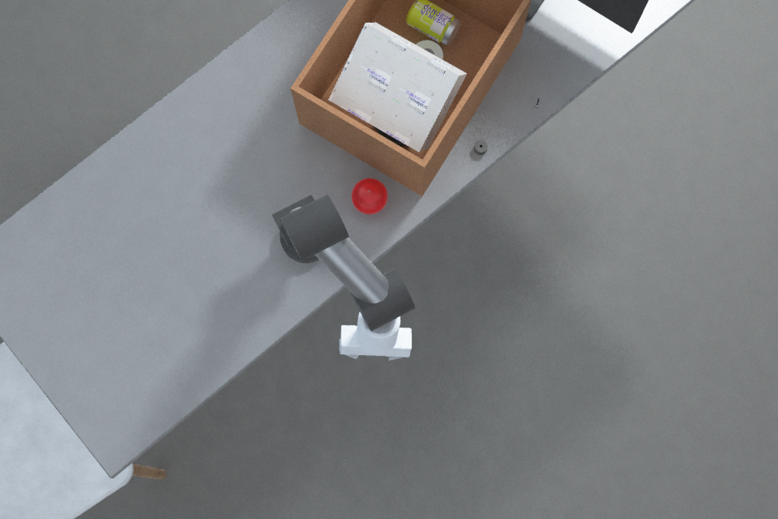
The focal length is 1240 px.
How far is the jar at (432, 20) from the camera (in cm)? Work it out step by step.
True size ~ 10.9 cm
Opposite edges: (410, 8), (456, 34)
Size in pixels = sqrt((456 - 410)**2 + (34 - 8)**2) = 53 px
Depth = focal length * true size / size in pixels = 1240 * 10.9 / 53 = 255.0 cm
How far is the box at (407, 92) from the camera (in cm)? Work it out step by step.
True size ~ 21.9 cm
Opposite edges: (347, 59), (445, 114)
Size in pixels = sqrt((445 - 347)**2 + (114 - 59)**2) = 112 px
Depth = focal length * true size / size in pixels = 1240 * 21.9 / 112 = 242.5 cm
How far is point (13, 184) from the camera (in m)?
3.47
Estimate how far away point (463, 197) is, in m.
3.45
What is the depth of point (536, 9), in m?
2.62
